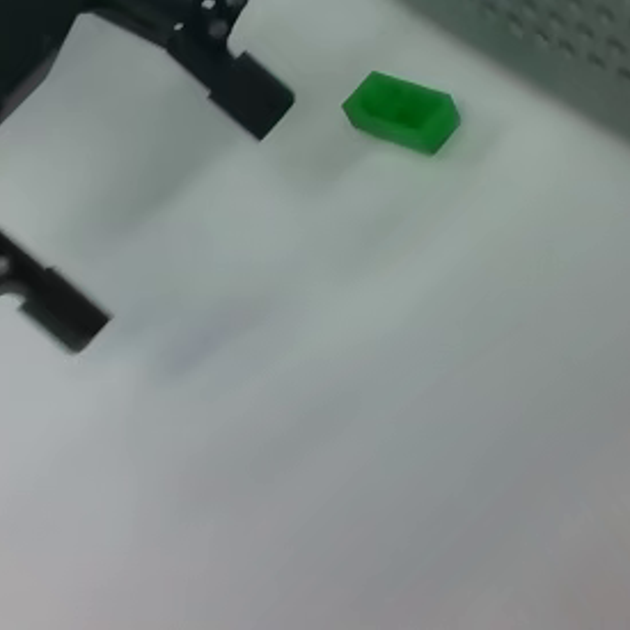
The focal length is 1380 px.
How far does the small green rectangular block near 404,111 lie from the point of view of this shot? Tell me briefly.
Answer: It's roughly 39.1 cm from the lens.
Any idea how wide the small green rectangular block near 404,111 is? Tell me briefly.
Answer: Roughly 1.8 cm.
